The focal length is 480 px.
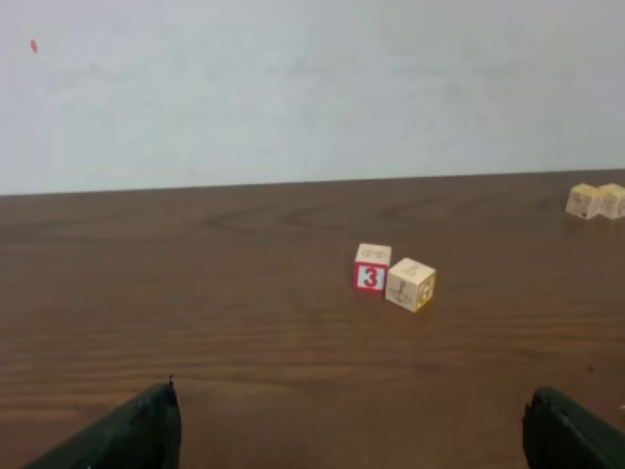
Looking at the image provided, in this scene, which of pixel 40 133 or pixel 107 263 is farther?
pixel 40 133

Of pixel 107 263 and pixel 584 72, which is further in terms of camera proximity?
pixel 584 72

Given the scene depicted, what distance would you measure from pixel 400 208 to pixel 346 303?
0.193m

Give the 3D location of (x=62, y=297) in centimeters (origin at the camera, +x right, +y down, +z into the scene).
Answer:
(-20.9, 5.3, 41.6)

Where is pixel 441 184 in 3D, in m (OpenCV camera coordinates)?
(0.171, -0.065, 0.616)

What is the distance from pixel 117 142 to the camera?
0.576 m

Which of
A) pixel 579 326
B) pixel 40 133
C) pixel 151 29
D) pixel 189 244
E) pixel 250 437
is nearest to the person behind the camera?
pixel 250 437

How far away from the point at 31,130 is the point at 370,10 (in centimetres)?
40.5

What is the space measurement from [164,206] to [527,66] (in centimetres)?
48.1

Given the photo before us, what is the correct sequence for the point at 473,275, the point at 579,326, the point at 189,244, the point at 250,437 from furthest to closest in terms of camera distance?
the point at 189,244 → the point at 473,275 → the point at 579,326 → the point at 250,437

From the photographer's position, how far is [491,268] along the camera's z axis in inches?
17.53

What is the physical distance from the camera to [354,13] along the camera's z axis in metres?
0.536

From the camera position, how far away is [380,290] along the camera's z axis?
1.348 ft

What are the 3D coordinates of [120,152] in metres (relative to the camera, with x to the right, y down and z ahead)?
(-0.225, -0.096, 0.582)

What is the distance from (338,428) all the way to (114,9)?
47.1 centimetres

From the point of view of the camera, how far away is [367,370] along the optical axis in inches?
13.14

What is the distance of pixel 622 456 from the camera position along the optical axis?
0.062 metres

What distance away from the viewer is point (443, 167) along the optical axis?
0.639 m

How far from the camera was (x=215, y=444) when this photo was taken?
284 millimetres

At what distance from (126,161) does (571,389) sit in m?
0.525

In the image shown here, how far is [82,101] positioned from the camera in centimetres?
55.1

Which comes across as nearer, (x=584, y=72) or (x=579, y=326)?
(x=579, y=326)

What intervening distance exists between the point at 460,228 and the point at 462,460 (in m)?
0.292
